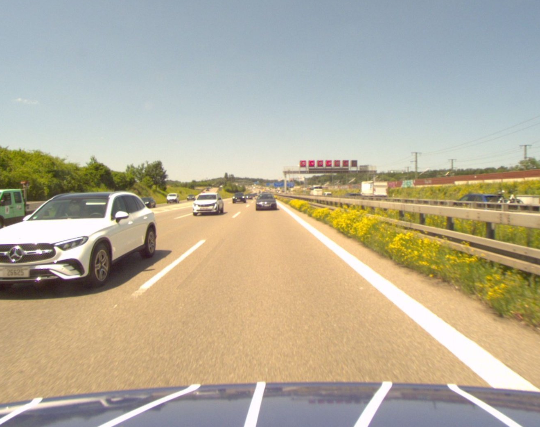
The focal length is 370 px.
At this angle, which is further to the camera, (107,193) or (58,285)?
(107,193)

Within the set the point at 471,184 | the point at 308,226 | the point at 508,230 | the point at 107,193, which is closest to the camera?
the point at 508,230

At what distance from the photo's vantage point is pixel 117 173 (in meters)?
69.4

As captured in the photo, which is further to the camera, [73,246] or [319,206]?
[319,206]

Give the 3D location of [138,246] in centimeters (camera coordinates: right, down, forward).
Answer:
(-296, 74, 828)

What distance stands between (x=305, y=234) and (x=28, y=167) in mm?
33366

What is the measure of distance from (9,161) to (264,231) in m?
31.7

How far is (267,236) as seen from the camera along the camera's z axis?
13.9m

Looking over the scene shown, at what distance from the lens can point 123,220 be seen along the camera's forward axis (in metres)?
7.30

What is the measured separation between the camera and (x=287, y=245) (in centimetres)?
1153

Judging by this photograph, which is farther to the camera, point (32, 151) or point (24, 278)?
point (32, 151)

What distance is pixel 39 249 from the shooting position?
5.67 meters

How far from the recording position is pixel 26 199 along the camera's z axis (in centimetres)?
2008

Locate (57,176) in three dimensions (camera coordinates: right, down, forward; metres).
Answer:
(-24.17, -4.20, 41.48)

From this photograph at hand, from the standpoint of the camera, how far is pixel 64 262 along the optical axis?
5732mm

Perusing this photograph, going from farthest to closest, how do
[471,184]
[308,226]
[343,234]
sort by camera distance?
[471,184] → [308,226] → [343,234]

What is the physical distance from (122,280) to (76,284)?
5.39ft

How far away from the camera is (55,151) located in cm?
4351

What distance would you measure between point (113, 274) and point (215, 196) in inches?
787

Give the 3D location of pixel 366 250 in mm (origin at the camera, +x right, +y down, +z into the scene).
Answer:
(2489, 934, 9818)

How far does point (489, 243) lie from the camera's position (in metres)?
7.59

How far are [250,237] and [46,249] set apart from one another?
8.35 metres

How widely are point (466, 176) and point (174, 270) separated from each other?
71.0 metres
